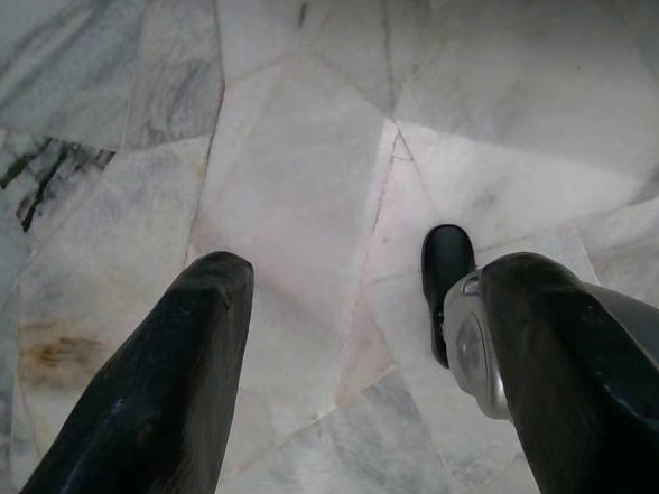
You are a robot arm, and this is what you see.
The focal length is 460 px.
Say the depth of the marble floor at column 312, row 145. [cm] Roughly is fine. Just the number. 65
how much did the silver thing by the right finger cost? can't tell from the photo
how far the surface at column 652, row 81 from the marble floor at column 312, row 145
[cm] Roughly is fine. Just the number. 45
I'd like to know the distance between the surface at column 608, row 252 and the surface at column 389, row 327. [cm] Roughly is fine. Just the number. 31
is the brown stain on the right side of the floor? no, it's on the left side
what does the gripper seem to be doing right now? it seems to be reaching down by a silver and black object, maybe to pick it up.
